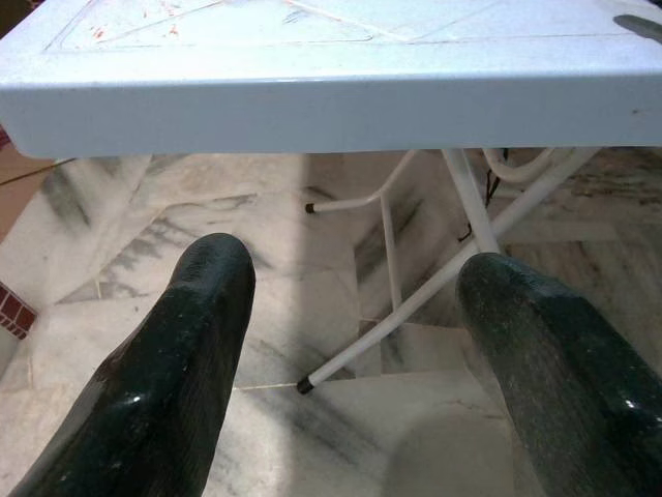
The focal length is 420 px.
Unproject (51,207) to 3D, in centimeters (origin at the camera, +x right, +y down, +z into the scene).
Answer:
(-77.1, -11.3, 113.2)

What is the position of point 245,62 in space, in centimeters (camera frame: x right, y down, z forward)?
(-4.1, -8.7, 19.5)

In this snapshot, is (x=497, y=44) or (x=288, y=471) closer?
(x=497, y=44)

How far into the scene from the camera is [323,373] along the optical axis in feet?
2.648

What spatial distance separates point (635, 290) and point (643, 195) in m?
0.338

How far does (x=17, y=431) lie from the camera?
79.2cm

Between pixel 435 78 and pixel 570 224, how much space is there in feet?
3.371

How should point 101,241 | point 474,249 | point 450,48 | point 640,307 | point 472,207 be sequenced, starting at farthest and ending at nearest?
point 101,241
point 640,307
point 474,249
point 472,207
point 450,48

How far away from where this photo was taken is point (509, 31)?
207 millimetres

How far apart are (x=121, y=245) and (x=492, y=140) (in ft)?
3.412

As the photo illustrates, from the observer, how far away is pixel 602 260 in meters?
0.977

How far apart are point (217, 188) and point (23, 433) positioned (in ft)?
2.259

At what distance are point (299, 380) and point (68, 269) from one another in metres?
0.633

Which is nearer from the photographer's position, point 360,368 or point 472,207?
point 472,207

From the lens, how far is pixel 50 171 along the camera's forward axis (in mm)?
1223

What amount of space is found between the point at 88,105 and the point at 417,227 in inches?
36.49

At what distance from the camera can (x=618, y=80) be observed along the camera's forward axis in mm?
184

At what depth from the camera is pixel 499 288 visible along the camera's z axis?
0.090 m

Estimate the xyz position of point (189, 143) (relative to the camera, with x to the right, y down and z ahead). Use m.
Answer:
(-0.072, -0.052, 0.207)

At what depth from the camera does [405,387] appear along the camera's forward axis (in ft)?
2.707

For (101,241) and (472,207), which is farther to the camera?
(101,241)

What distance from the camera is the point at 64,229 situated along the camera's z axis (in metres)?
1.084

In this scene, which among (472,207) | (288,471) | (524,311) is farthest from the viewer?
(288,471)
